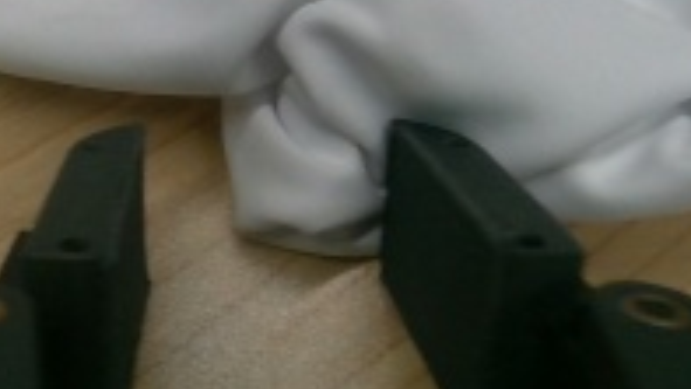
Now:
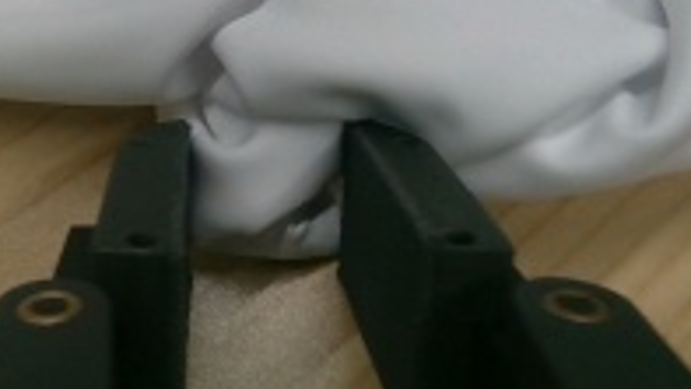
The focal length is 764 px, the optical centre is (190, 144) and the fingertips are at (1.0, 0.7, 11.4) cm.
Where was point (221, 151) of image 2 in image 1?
[286, 143]
